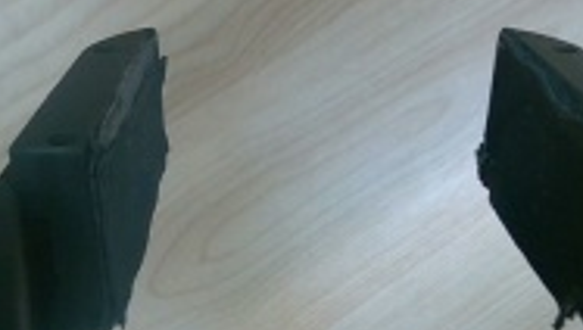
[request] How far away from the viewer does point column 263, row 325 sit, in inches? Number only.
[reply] 9.8
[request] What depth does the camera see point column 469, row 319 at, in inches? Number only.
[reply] 10.1
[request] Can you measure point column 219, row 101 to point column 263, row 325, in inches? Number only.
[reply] 3.2
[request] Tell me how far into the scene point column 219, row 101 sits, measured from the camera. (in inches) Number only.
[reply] 9.5
